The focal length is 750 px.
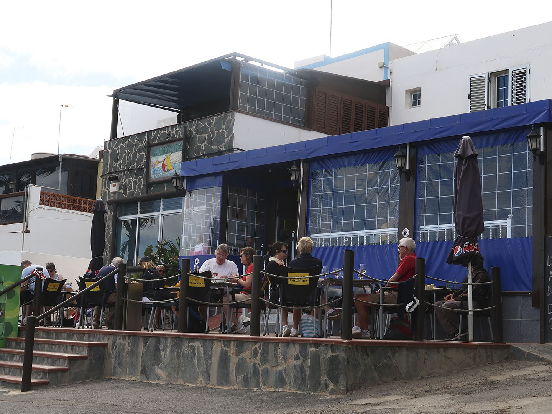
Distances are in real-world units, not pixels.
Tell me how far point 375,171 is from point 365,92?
873cm

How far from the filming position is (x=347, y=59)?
23.7 meters

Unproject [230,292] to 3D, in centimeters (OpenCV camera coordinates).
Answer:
(-67, 125, 1096)

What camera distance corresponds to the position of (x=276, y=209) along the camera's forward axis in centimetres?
1652

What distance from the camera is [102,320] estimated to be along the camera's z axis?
1265cm

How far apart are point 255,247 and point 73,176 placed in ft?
46.1

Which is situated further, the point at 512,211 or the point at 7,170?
the point at 7,170

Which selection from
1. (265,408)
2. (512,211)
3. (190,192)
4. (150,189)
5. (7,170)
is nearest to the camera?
(265,408)

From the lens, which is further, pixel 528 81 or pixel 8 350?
pixel 528 81

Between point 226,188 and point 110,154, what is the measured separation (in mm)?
6653

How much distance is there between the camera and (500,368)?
9.00 metres

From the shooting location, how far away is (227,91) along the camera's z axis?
20028 millimetres

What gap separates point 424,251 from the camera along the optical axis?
11.4 meters

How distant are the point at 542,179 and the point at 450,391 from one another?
3.83m

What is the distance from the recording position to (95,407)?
8266mm

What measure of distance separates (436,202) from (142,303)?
15.6 feet

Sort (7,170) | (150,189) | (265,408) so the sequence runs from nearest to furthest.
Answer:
(265,408) < (150,189) < (7,170)

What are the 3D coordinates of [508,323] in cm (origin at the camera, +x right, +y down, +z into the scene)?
(320, 160, 1019)

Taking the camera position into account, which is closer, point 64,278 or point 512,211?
point 512,211

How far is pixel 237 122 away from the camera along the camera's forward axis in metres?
17.6

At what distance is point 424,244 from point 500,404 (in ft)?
16.2

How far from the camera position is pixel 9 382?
10.8 m

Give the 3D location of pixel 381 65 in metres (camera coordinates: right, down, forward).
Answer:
(3.11, -4.18, 22.04)
